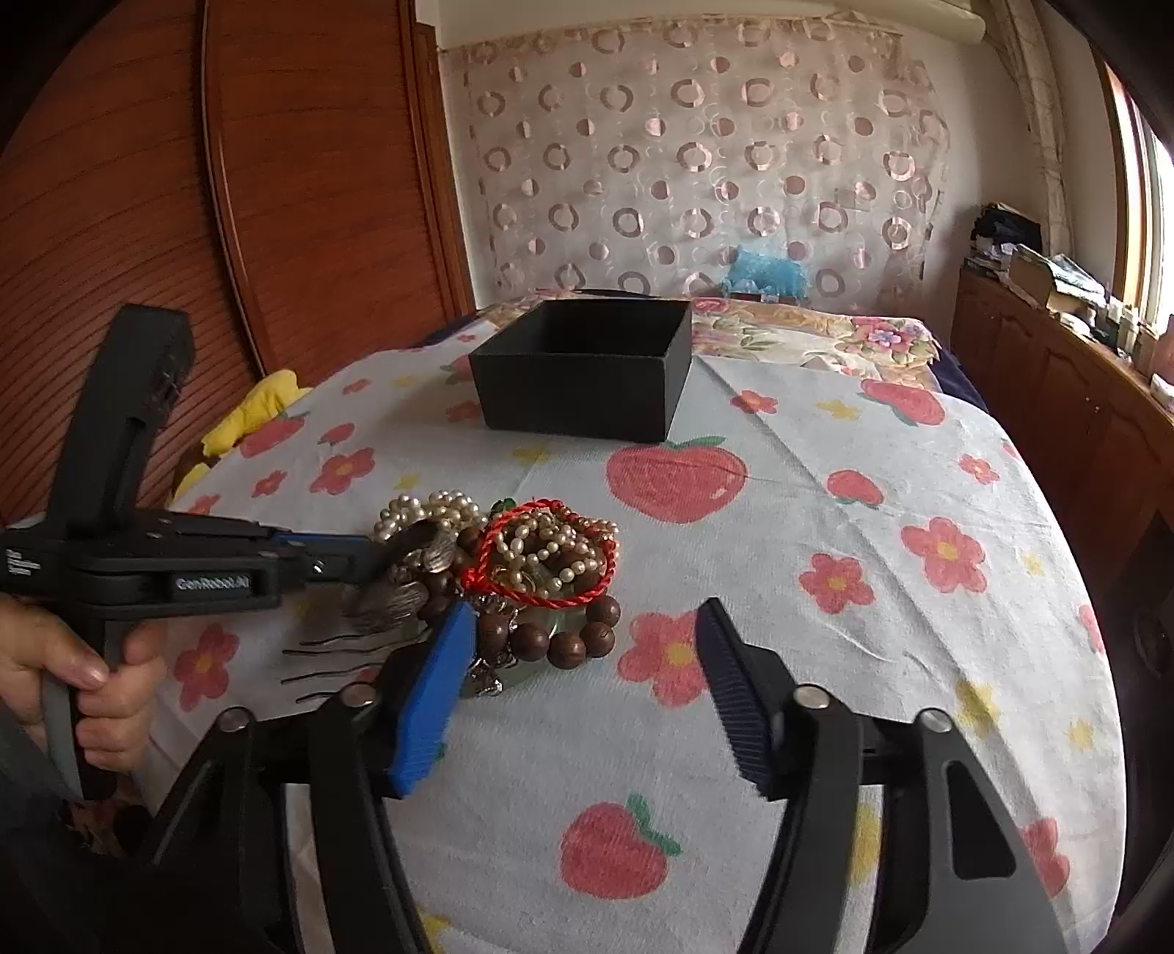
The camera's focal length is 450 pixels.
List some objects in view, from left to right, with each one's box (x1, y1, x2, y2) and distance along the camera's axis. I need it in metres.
floral bedding: [139, 321, 1125, 954], 0.190 m
yellow cloth: [202, 369, 312, 458], 0.561 m
pearl necklace: [372, 490, 489, 542], 0.222 m
red braided cord bracelet: [462, 498, 619, 610], 0.170 m
black open box: [470, 298, 691, 443], 0.248 m
floral bedding: [479, 291, 941, 392], 0.987 m
blue plastic bag: [721, 247, 808, 300], 1.710 m

